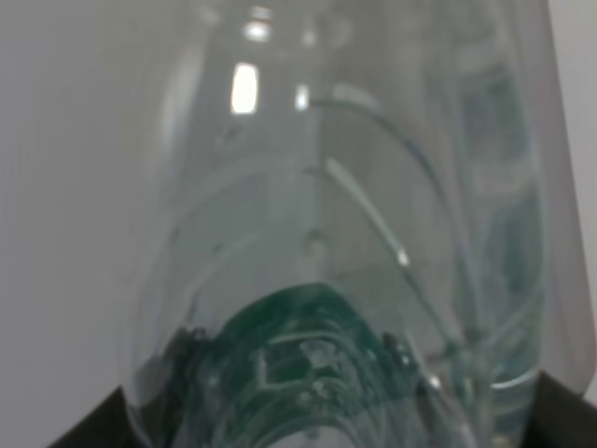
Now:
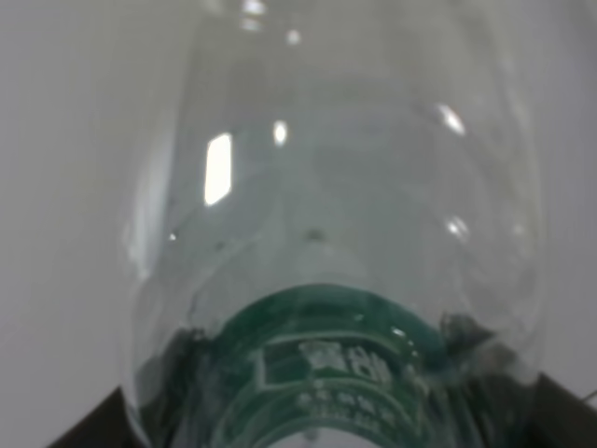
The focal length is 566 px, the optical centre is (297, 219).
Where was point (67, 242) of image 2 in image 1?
out of view
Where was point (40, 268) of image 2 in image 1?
out of view
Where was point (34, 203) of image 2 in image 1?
out of view
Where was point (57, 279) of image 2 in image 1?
out of view
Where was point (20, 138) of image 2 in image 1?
out of view
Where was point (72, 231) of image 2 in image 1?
out of view
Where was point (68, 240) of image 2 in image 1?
out of view
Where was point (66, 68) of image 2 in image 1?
out of view
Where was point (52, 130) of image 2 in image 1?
out of view
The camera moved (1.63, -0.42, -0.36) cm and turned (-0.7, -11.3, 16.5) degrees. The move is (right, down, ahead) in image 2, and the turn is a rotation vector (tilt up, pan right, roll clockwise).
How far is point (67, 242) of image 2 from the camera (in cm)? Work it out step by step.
Same point in image 1: out of view, so can't triangulate
Depth by eye ≈ 25.7 cm
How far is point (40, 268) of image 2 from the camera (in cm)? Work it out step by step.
Same point in image 1: out of view, so can't triangulate
Depth by eye ≈ 25.9 cm
